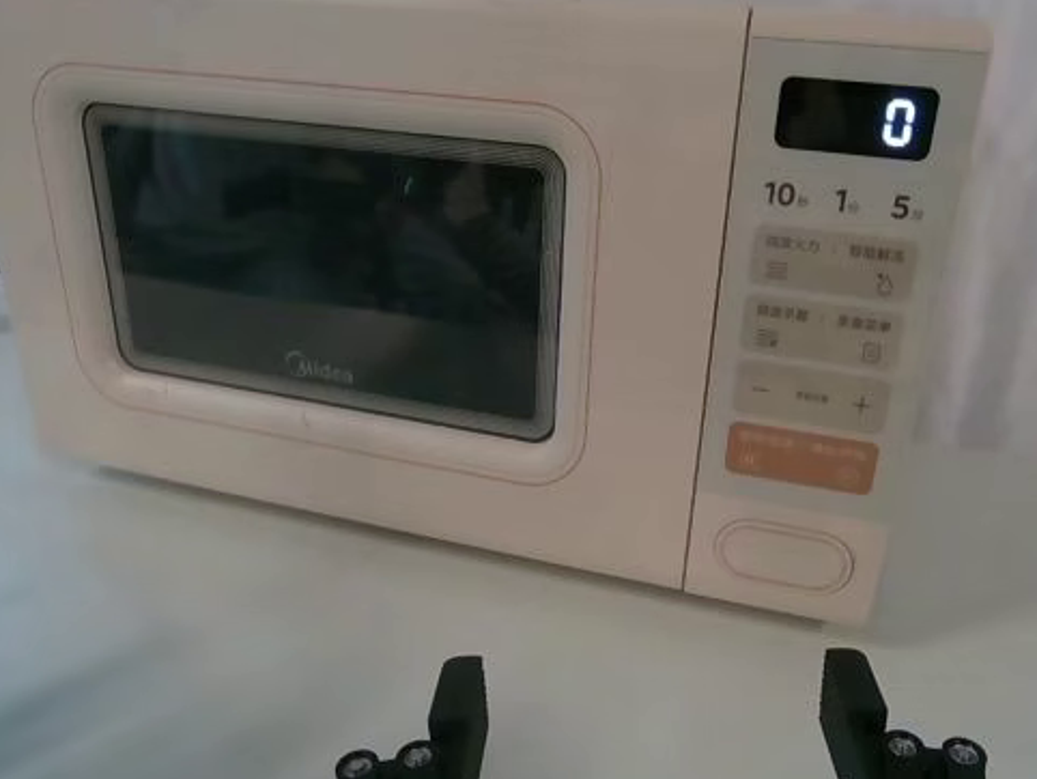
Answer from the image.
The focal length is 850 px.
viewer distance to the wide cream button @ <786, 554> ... 13.9 in
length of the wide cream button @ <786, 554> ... 2.3 in
